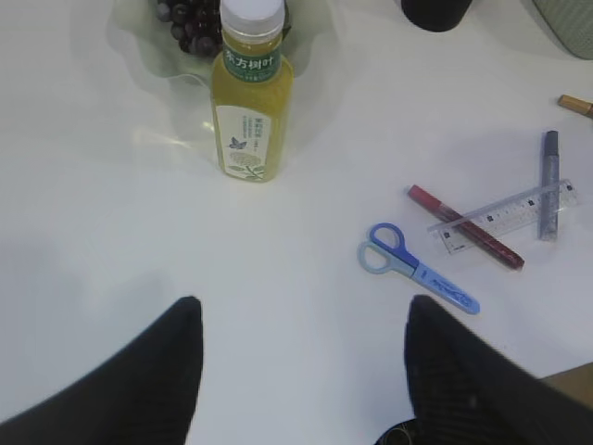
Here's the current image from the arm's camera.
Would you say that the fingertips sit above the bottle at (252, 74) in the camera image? No.
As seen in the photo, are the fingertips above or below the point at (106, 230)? In the photo, the fingertips are below the point at (106, 230).
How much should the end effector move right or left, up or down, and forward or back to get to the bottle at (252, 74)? Travel 35 millimeters left, 45 millimeters up and 227 millimeters forward.
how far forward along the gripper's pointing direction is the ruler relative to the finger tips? 331 millimeters more.
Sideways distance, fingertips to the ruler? Estimate: 216 millimeters right.
